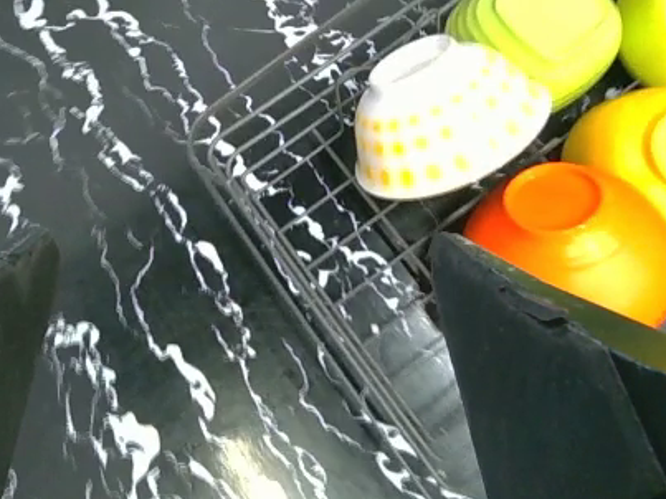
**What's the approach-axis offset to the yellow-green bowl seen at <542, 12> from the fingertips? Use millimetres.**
250 millimetres.

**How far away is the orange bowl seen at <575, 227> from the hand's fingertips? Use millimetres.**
226 millimetres.

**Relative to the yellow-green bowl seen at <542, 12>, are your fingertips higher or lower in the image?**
Lower.

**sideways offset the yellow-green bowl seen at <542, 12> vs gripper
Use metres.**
0.182 metres to the right.

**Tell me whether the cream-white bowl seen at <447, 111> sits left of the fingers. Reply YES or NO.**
NO.

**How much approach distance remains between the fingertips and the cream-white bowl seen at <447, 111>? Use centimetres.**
16.1 centimetres.

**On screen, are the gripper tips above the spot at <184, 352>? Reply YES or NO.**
YES.

